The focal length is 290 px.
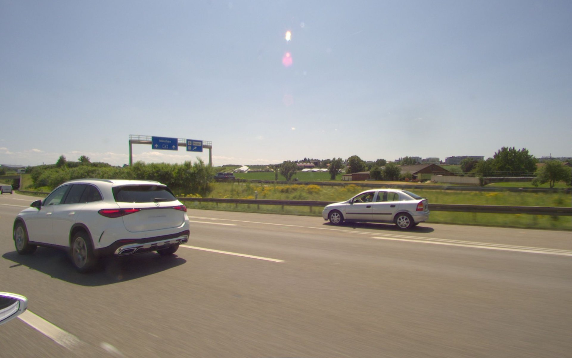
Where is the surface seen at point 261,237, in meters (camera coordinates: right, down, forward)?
(-0.76, 1.55, 9.01)

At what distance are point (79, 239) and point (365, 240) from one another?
688 centimetres

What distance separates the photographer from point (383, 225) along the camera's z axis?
11979 millimetres

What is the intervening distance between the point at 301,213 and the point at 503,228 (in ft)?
29.7

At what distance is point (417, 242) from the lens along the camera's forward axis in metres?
8.18

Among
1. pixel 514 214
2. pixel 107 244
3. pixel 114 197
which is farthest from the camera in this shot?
pixel 514 214

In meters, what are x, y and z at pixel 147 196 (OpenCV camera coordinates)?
(-2.19, 0.18, 4.64)

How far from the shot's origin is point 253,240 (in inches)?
331

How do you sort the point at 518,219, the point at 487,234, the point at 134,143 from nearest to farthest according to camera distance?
the point at 487,234 < the point at 518,219 < the point at 134,143

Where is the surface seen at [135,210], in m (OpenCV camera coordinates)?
(-2.29, 0.38, 4.46)

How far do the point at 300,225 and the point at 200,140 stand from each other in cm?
5795

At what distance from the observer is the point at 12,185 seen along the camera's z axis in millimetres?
66279

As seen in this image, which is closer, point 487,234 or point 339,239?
point 339,239

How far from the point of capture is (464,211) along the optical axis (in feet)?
40.4

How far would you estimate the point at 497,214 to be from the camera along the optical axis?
11888 mm

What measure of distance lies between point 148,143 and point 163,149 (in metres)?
2.95

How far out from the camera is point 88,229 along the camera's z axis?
198 inches

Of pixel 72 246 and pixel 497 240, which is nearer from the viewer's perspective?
pixel 72 246

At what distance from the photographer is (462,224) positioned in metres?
11.9

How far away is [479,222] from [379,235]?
19.4 feet

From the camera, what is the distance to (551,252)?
6.95 metres

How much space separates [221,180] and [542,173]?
59.9 meters

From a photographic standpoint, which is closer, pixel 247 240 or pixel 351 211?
pixel 247 240
